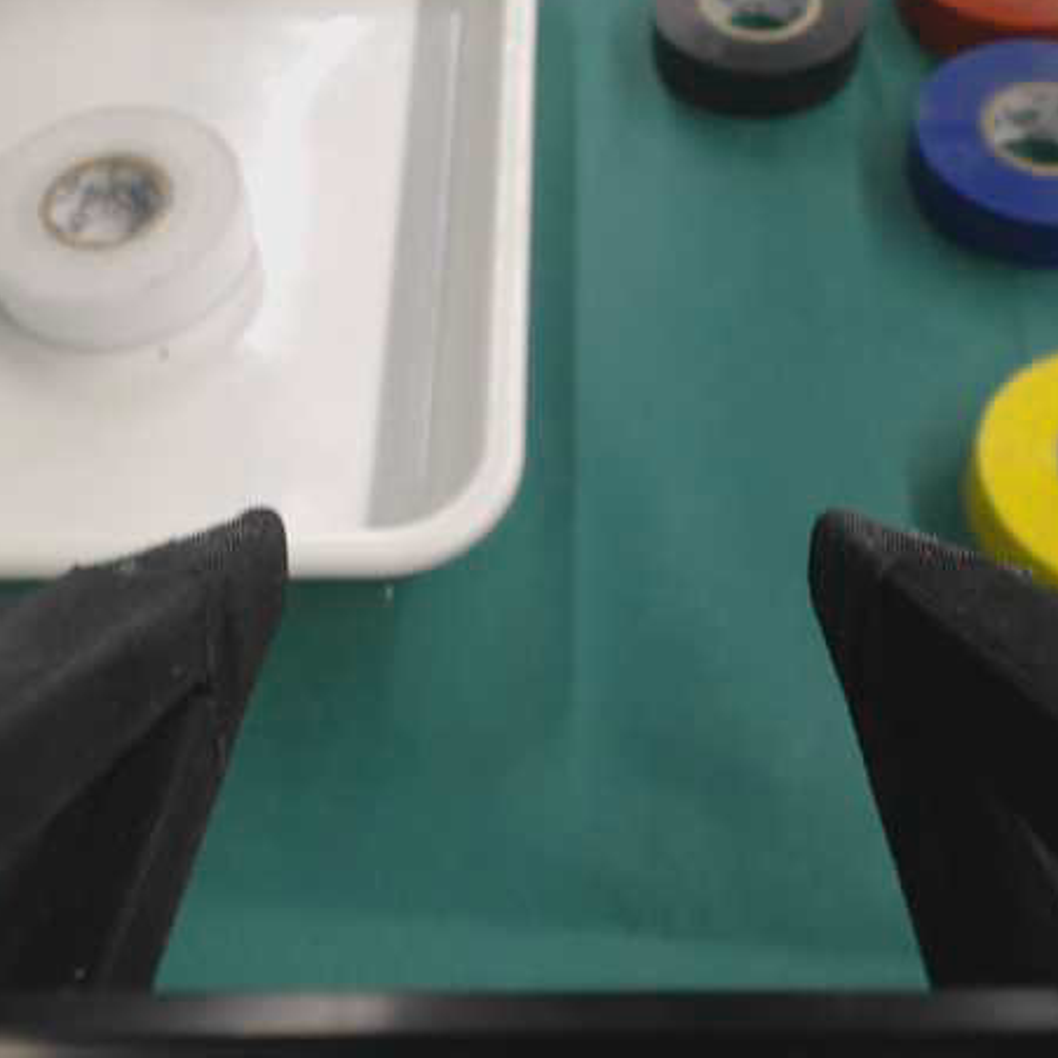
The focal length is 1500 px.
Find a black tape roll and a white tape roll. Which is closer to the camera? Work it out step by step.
Black tape roll: pixel (761, 15), depth ≈ 47.3 cm
White tape roll: pixel (109, 231), depth ≈ 42.8 cm
Depths: 42.8 < 47.3
Answer: white tape roll
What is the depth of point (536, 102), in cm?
46.7
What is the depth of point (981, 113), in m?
0.431
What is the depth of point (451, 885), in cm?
32.8
